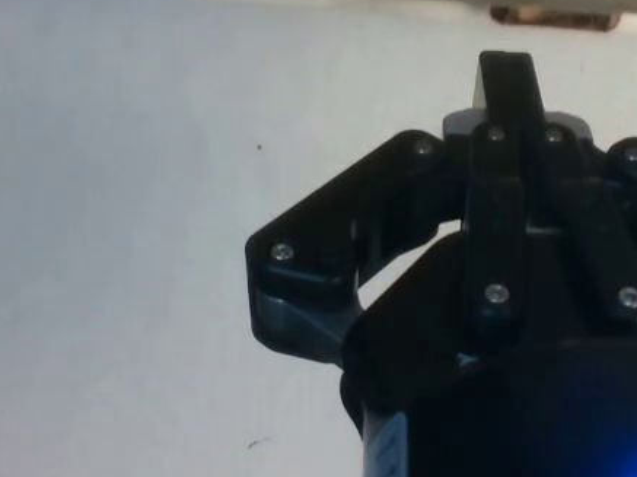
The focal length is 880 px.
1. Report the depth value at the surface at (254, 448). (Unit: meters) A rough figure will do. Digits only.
0.59
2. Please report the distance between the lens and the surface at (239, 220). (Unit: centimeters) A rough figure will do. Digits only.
50
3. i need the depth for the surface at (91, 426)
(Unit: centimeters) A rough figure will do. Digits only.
58
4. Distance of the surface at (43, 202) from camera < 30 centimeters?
no
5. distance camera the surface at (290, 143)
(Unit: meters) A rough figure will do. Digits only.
0.48
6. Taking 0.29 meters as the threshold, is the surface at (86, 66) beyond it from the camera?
yes
